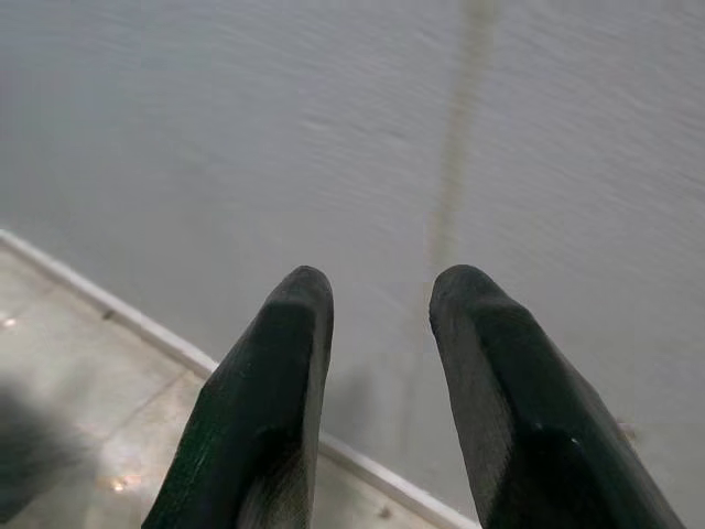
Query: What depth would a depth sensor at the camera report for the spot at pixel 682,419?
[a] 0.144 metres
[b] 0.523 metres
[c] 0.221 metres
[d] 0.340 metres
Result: [c]
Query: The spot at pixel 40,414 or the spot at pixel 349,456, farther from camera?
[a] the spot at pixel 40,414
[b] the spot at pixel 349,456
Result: [a]
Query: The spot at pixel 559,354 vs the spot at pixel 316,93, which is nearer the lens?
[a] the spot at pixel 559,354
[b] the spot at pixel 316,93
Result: [a]
